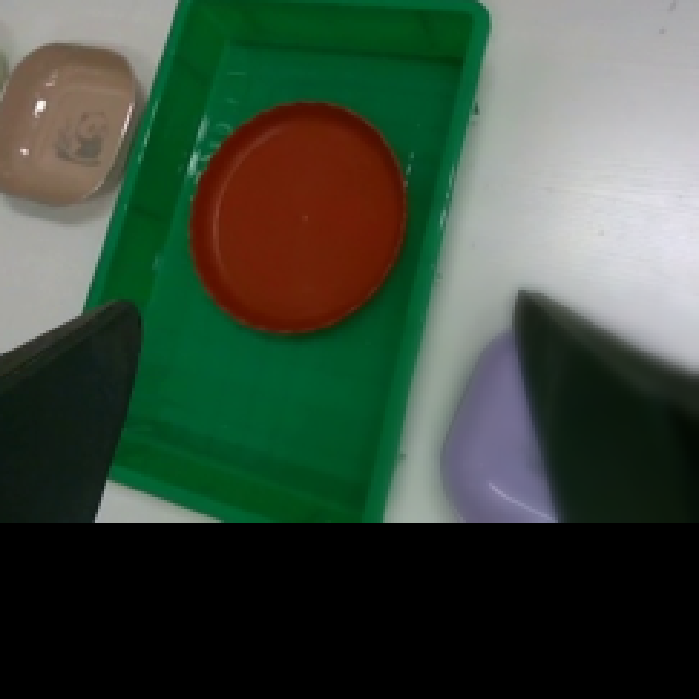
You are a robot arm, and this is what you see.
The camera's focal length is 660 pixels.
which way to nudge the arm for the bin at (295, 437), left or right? left
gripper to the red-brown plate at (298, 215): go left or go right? left
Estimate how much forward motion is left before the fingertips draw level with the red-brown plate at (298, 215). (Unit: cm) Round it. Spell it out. twenty-four centimetres
